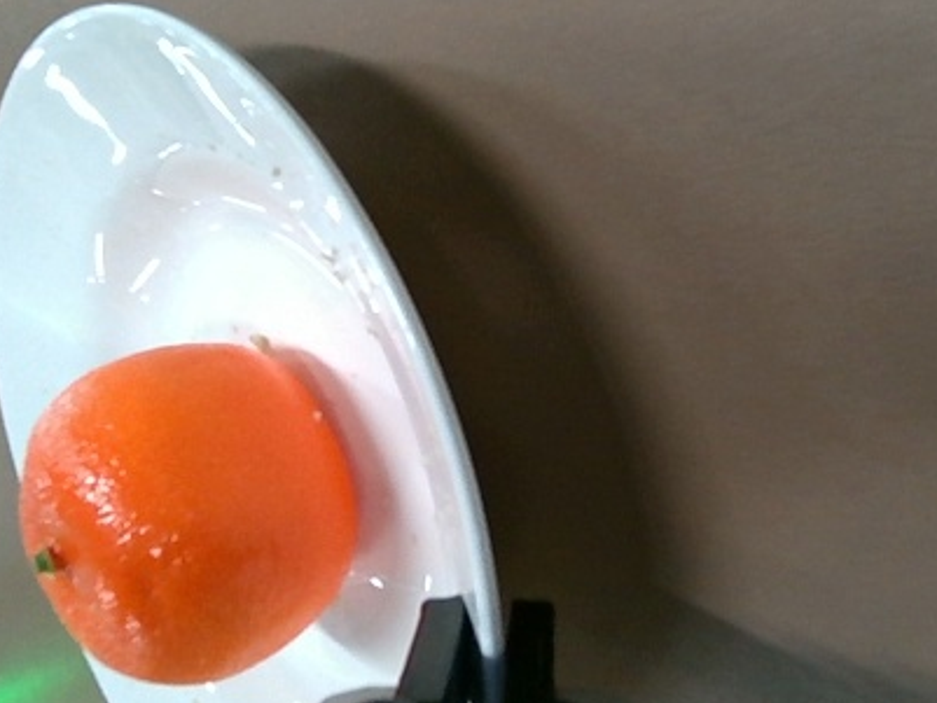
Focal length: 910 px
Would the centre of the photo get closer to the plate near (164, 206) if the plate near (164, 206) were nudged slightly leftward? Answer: No.
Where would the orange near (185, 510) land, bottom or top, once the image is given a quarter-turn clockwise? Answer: Top.
